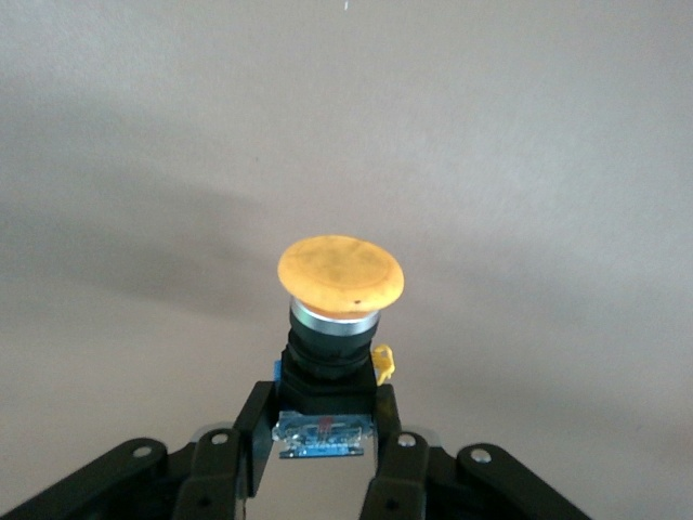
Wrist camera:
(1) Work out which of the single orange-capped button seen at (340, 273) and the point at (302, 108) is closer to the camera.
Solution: Between the single orange-capped button seen at (340, 273) and the point at (302, 108), the one that comes first in depth is the single orange-capped button seen at (340, 273).
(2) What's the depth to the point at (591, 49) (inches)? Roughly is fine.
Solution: The depth of the point at (591, 49) is 11in.
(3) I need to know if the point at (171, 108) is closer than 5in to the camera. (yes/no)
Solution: no
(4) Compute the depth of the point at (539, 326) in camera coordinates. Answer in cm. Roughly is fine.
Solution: The distance from the camera to the point at (539, 326) is 33cm.
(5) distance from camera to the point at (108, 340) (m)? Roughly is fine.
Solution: Looking through the camera, the point at (108, 340) is about 0.29m away.
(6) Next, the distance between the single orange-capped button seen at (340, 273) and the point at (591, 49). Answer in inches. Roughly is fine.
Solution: The segment joining the single orange-capped button seen at (340, 273) and the point at (591, 49) has a length of 10in.
